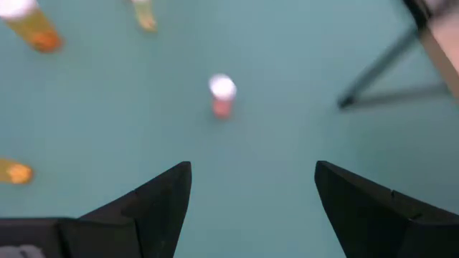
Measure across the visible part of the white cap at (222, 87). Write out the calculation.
Physical span ≈ 2.8 cm
Edges: (209, 87), (235, 87)
Span in the image = 235 − 209 = 26 px
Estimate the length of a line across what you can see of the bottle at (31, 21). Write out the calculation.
Physical span ≈ 4.2 cm
Edges: (18, 34), (42, 13)
Span in the image = √((42 − 18)² + (34 − 13)²) = 32 px
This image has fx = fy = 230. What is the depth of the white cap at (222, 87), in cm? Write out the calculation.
Depth = focal length × physical span / span in the image = 230 × 2.8 / 26 = 24.8 cm
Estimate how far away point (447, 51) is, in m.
0.181
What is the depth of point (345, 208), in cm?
8.2
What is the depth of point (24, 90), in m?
0.302
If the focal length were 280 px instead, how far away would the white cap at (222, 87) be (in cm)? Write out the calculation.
Depth = focal length × physical span / span in the image = 280 × 2.8 / 26 = 30.2 cm
